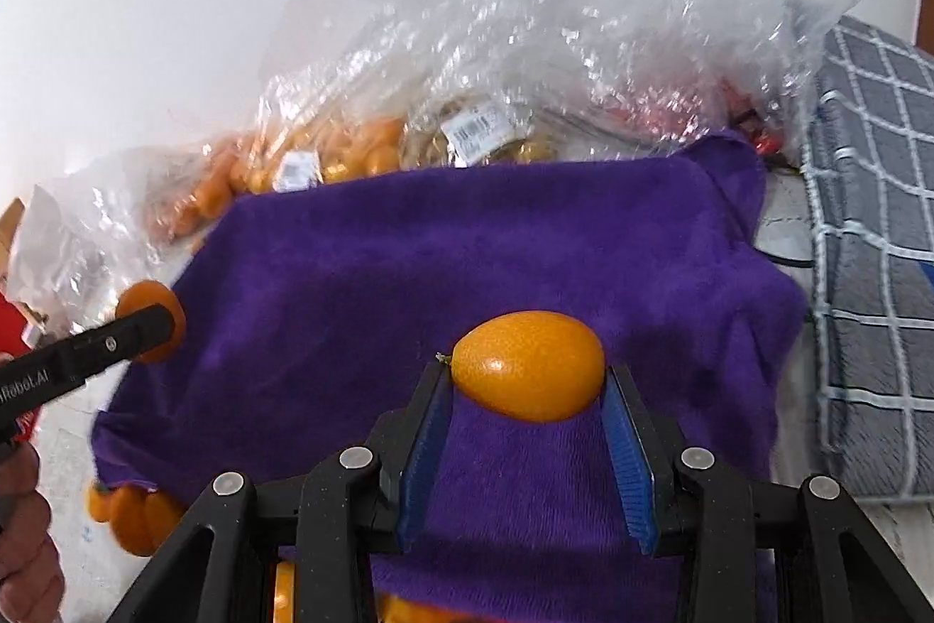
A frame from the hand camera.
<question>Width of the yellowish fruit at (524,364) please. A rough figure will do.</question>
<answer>I'd estimate 4 cm.</answer>
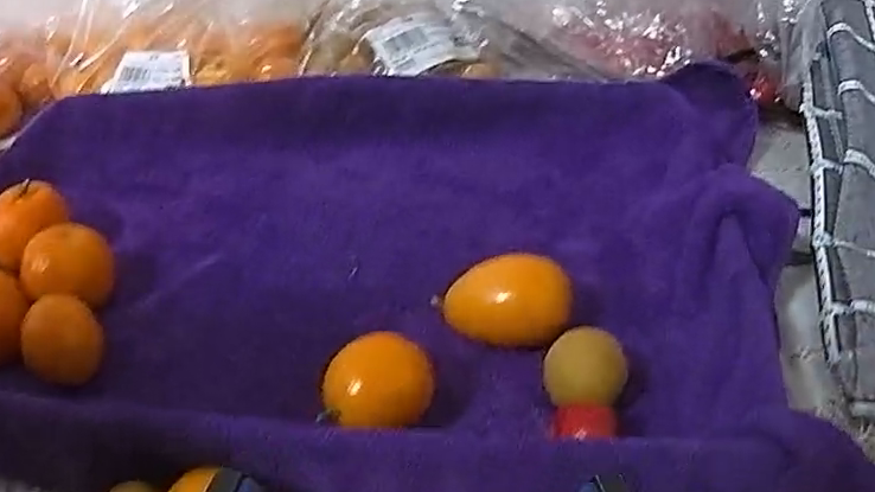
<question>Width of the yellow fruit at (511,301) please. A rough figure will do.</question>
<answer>I'd estimate 3 cm.</answer>
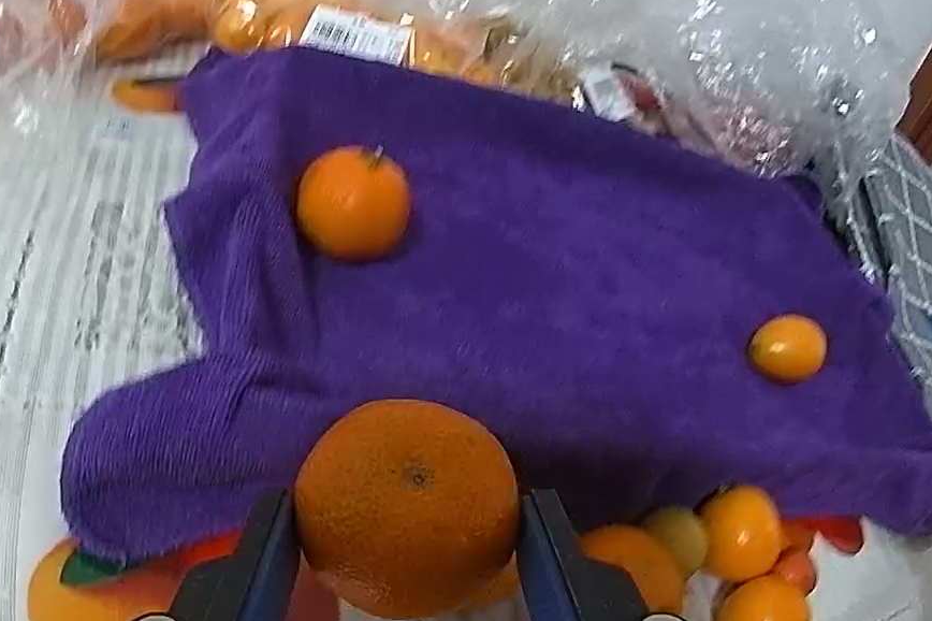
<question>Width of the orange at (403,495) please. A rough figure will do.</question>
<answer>I'd estimate 4 cm.</answer>
